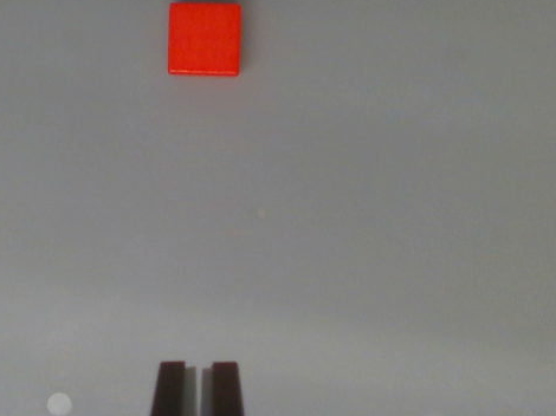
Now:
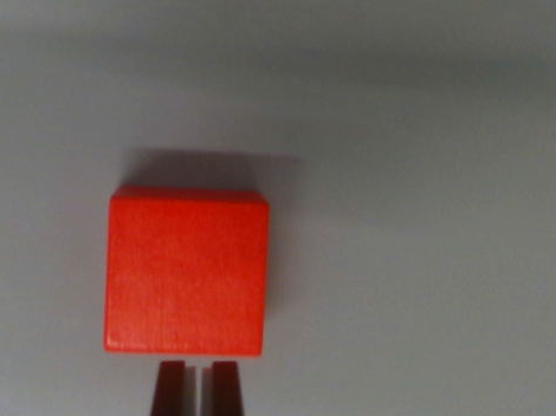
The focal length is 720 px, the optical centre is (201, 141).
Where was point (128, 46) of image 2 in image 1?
out of view
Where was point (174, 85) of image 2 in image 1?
out of view
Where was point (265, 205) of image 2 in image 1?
[239, 6]
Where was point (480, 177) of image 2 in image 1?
[341, 0]
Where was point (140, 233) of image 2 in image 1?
[183, 19]
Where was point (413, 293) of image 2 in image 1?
[312, 56]
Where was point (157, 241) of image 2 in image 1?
[191, 23]
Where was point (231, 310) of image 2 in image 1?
[224, 53]
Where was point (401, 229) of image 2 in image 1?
[305, 26]
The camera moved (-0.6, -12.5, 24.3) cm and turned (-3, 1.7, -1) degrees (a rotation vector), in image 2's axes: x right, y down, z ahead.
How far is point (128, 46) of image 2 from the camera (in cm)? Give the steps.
In image 1: out of view, so can't triangulate
Depth by eye ≈ 21.3 cm
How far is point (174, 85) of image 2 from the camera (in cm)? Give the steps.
In image 1: out of view, so can't triangulate
Depth by eye ≈ 21.5 cm
